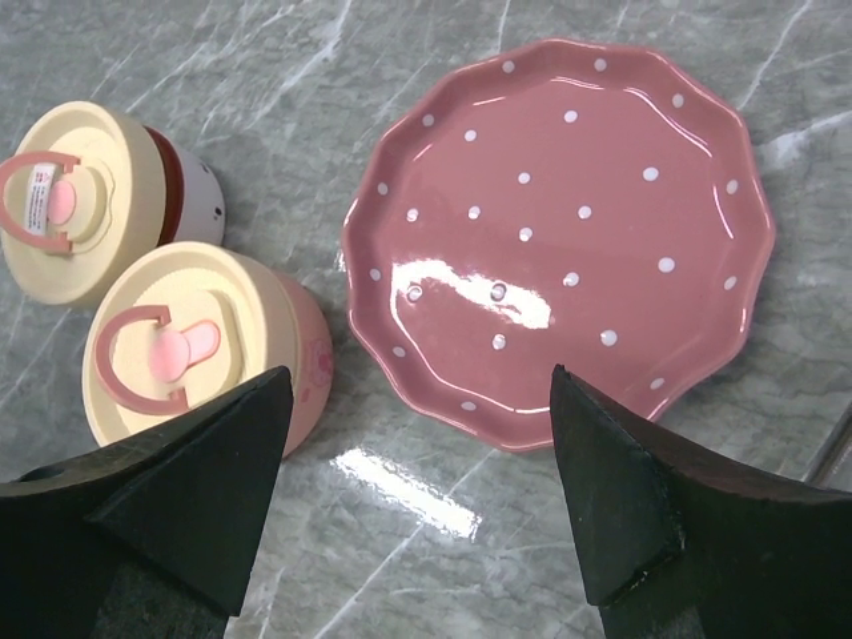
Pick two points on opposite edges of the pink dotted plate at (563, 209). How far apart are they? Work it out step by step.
Actual size ≈ 18.9 cm
Edge pixels: (351, 292), (760, 188)
Size in the image = √((760 − 351)² + (292 − 188)²) = 422 px
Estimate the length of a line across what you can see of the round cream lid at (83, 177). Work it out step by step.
Actual size ≈ 11.3 cm
Edge pixels: (83, 103), (83, 305)
Size in the image = 305 − 103 = 202 px
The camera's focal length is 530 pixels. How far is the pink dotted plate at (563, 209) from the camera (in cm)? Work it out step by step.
Depth = focal length × actual size ÷ size in the image = 530 × 18.9 ÷ 422 = 23.7 cm
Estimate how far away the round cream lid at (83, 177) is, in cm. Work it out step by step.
Depth = focal length × actual size ÷ size in the image = 530 × 11.3 ÷ 202 = 29.6 cm
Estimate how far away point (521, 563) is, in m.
0.240
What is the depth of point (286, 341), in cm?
24.1
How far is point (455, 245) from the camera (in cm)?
26.8
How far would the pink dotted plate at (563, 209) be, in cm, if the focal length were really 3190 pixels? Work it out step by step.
Depth = focal length × actual size ÷ size in the image = 3190 × 18.9 ÷ 422 = 142.9 cm
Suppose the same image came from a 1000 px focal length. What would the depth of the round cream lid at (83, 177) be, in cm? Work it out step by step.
Depth = focal length × actual size ÷ size in the image = 1000 × 11.3 ÷ 202 = 55.9 cm
